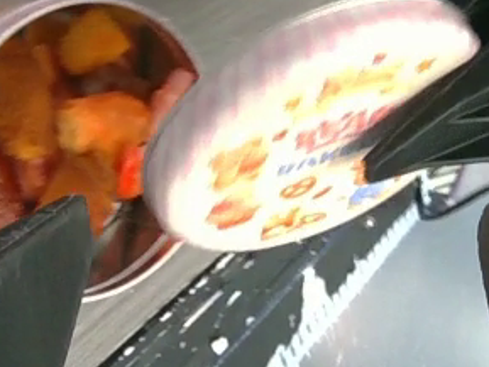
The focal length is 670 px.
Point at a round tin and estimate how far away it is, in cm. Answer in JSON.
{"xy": [252, 163], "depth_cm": 22.0}
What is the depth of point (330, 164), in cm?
24.5
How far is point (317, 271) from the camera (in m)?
0.525
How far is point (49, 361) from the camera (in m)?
0.124
